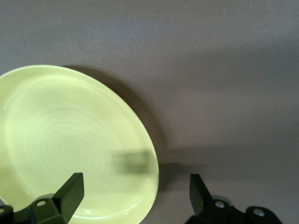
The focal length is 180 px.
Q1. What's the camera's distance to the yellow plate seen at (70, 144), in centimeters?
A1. 17.5 centimeters.

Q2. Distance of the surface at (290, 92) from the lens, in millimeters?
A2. 133 millimeters.

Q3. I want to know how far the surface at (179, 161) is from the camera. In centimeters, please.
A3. 16.5 centimeters.

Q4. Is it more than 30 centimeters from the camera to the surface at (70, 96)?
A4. No.

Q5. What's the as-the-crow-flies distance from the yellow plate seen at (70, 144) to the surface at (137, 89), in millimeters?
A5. 86 millimeters.

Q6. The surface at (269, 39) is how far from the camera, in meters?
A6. 0.126 meters.

